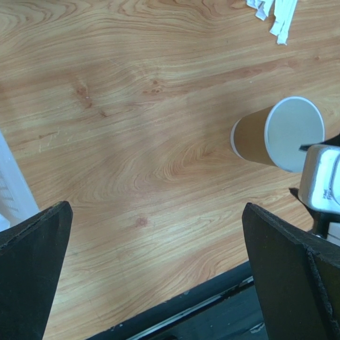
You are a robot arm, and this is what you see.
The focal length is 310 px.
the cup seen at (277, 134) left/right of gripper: right
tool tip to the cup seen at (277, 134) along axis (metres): 0.19
